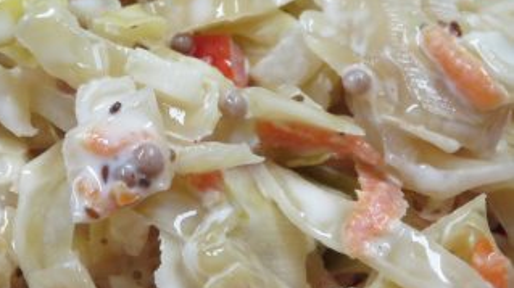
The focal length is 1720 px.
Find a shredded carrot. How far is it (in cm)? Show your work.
Pixel: (318, 142)
Edges: (257, 129), (381, 156)
Size in the image = √((381 − 257)² + (156 − 129)²) = 127 px
Actual size ≈ 1.3 cm
Distance from the camera = focal length × actual size ÷ size in the image = 1720 × 1.3 ÷ 127 = 17.6 cm
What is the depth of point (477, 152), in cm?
17.7
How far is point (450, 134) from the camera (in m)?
0.17
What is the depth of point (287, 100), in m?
0.18
